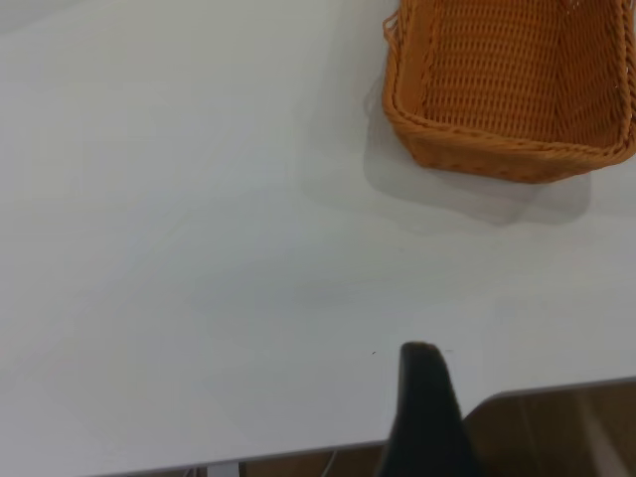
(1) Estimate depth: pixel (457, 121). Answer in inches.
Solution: approx. 22 in
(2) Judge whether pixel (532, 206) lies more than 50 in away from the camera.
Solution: nope
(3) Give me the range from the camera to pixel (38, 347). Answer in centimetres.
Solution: approx. 48 cm
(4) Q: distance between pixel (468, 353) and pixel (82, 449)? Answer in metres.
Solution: approx. 0.30 m
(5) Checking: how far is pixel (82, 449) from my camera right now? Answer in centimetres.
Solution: approx. 45 cm
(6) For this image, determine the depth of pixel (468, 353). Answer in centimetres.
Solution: approx. 48 cm
